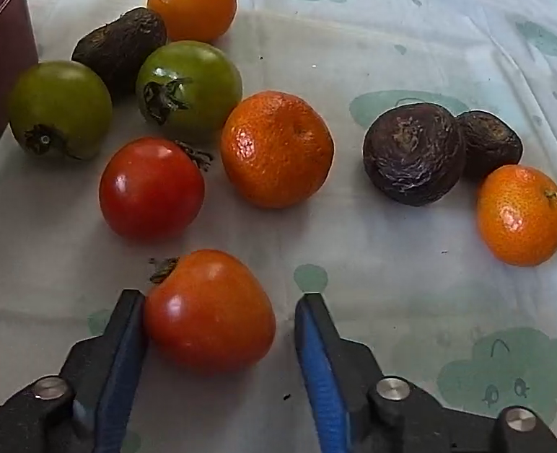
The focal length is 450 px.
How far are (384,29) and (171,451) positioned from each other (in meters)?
0.228

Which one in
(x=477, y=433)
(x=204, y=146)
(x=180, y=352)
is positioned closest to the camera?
(x=477, y=433)

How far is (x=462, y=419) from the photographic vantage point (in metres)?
0.080

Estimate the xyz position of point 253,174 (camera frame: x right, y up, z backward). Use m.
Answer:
(-0.007, 0.016, -0.134)

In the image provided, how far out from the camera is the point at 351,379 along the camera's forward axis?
0.088 meters

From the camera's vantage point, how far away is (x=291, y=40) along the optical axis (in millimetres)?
204

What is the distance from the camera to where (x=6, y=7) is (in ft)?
0.404

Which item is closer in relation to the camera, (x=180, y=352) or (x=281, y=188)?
(x=180, y=352)

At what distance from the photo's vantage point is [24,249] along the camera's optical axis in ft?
0.411

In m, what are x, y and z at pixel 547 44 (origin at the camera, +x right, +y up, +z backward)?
(0.216, 0.135, -0.281)

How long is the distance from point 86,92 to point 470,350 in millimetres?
155

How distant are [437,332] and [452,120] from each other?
0.076m

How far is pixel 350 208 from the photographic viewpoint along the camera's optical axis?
6.30 inches

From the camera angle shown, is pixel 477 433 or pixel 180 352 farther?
pixel 180 352

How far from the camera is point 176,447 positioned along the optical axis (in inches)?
4.27

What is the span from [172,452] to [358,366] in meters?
0.057

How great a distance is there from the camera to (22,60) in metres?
0.149
